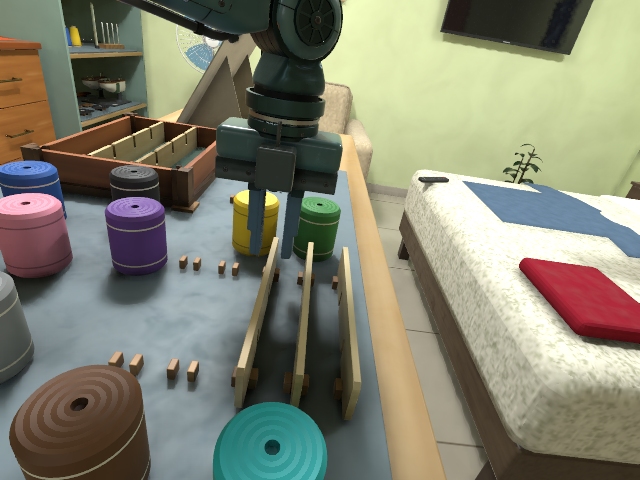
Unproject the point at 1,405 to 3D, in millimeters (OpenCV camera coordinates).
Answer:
(-221, 115, 246)

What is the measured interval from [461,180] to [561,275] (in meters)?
0.959

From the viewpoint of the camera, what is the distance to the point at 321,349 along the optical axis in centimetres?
33.7

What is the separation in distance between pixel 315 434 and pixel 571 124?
11.437 feet

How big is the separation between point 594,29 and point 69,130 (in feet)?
11.633

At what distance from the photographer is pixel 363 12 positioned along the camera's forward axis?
2.504 meters

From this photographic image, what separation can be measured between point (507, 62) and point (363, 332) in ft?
9.834

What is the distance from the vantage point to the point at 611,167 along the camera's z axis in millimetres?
2997

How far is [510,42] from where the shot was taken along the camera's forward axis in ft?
8.247

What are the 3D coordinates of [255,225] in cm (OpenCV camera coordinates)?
(-6.5, -1.5, 36.0)

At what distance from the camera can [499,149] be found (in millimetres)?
2944

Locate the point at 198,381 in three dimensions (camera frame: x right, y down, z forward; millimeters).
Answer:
(-98, 114, 286)

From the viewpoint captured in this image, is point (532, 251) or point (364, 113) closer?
point (532, 251)

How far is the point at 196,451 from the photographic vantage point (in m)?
0.239

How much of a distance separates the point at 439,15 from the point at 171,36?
193.9 cm

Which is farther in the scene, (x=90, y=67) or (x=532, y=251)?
(x=90, y=67)

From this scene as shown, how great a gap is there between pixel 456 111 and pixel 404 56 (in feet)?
1.959

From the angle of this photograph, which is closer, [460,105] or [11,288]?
[11,288]

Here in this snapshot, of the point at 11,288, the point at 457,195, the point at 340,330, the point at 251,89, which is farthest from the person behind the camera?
the point at 457,195

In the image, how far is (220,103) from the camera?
2.899 feet

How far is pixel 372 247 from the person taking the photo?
21.63 inches

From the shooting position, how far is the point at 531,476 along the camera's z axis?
88.3 cm

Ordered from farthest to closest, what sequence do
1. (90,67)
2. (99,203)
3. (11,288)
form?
(90,67) > (99,203) > (11,288)
